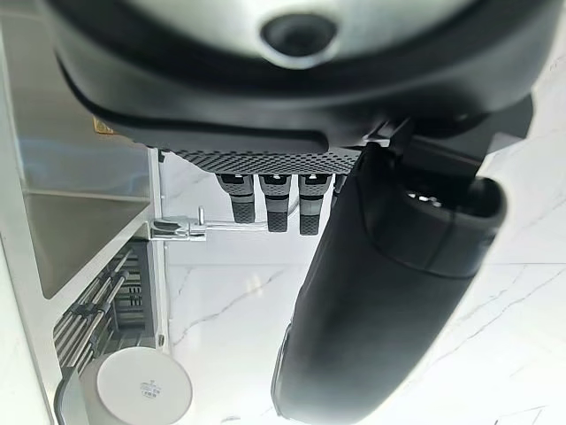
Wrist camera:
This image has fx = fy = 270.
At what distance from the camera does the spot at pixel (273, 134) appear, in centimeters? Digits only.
6.6

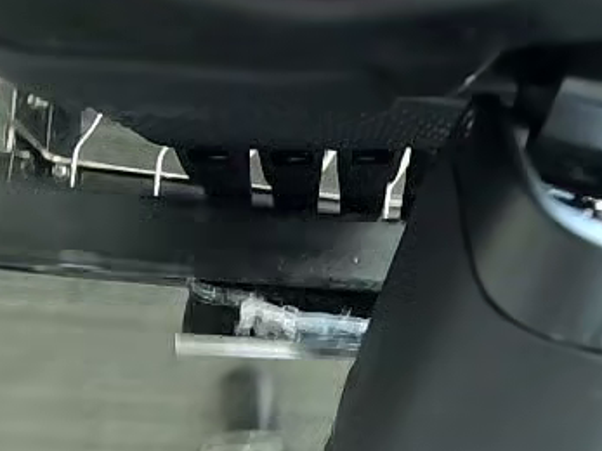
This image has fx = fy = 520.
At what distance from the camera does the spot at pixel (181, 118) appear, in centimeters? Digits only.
8.7

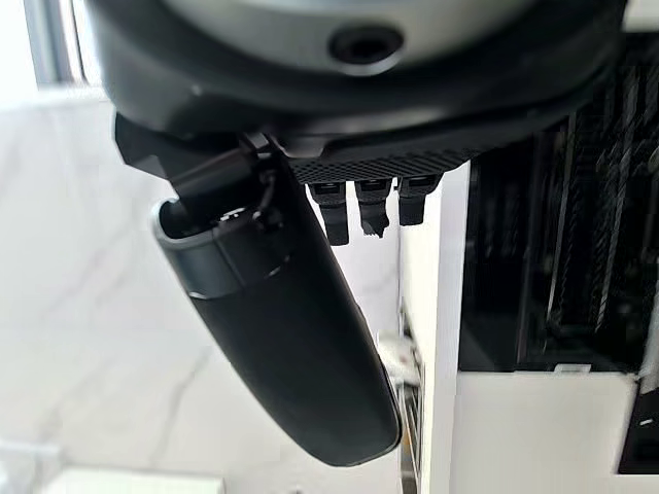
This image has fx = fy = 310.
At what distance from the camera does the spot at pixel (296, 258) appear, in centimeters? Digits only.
7.3

